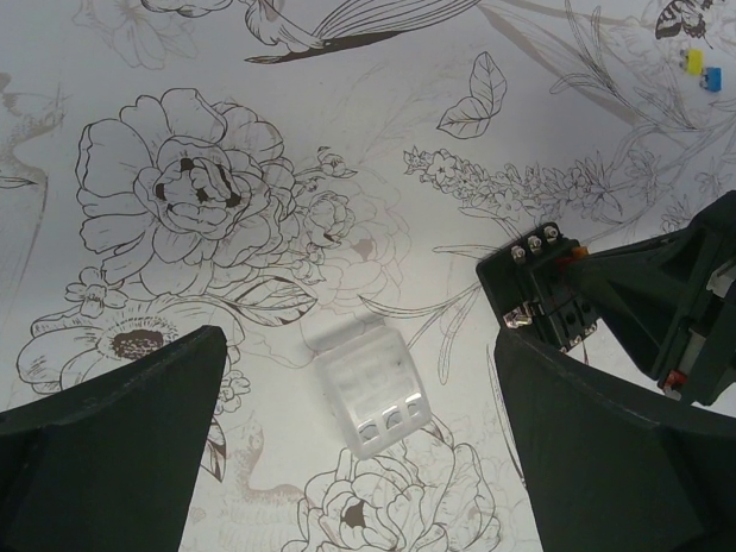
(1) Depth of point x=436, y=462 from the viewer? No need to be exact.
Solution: 29 cm.
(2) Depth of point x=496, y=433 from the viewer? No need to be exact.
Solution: 30 cm.
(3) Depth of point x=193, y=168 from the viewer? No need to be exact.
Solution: 24 cm.
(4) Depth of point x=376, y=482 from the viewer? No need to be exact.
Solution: 27 cm.
